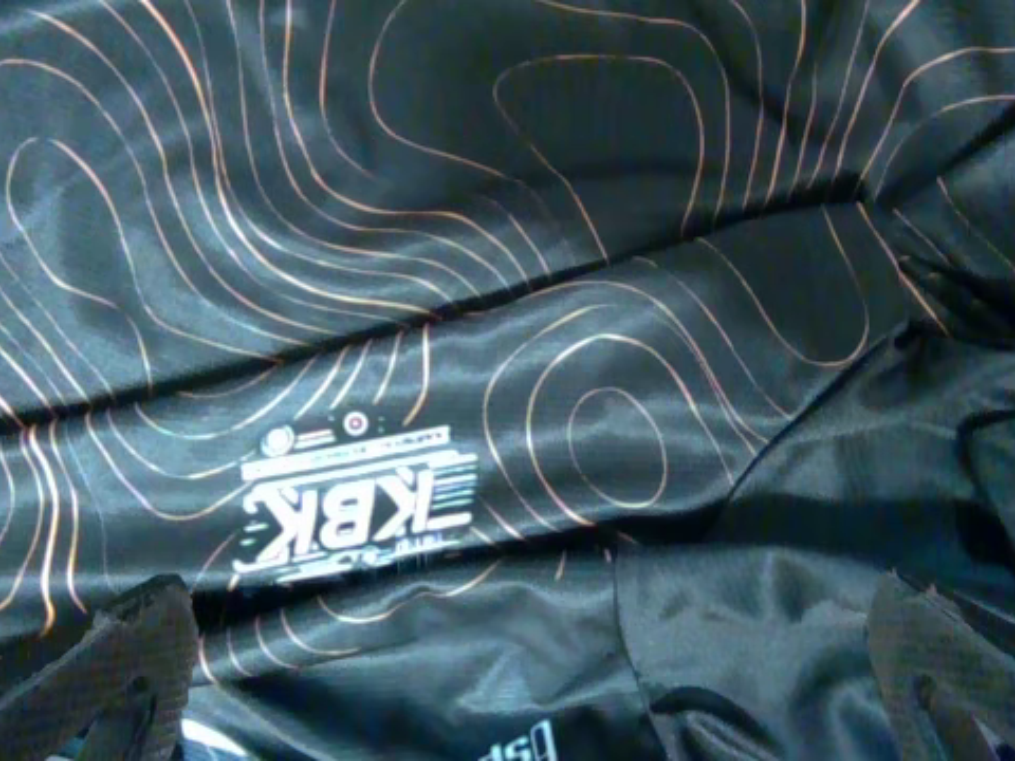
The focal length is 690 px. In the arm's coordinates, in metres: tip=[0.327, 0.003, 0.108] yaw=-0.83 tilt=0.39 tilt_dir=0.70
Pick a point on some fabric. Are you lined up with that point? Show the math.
Fabric: at (491, 277)
Spot straight below the gripper: (519, 473)
Gap right in the picture ≈ -0.009 m
Gap up in the picture ≈ 0.060 m
Picture right, in the arm's axes = (cos(yaw), sin(yaw)) = (cos(-0.83), sin(-0.83)) = (0.675, -0.738)
Picture up, in the arm's axes = (-sin(yaw), cos(yaw)) = (0.738, 0.675)
Move = gap right · picture right + gap up · picture up = -0.009 · (0.675, -0.738) + 0.060 · (0.738, 0.675) = (0.038, 0.047) m
Goal = tip + move = (0.327, 0.003) + (0.038, 0.047) = (0.365, 0.050) m
Distance to move = √(0.038² + 0.047²) = 0.060 m
Lined up (within 0.02 m)? 0.060 ≥ 0.02, so no
